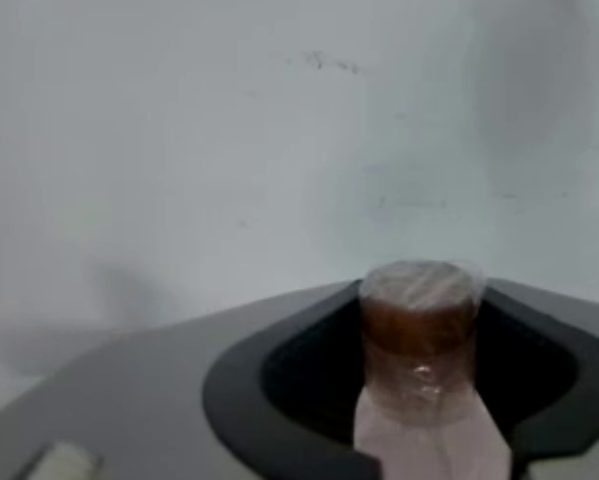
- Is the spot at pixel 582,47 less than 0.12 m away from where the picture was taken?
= Nope
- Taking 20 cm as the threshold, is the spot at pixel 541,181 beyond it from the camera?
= Yep
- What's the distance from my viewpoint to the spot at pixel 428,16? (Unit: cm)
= 23.8
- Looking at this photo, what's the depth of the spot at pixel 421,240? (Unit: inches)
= 14.0
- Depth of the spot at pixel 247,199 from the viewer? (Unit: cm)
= 34.2
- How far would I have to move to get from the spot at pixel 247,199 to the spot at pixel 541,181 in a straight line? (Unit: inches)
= 15.4
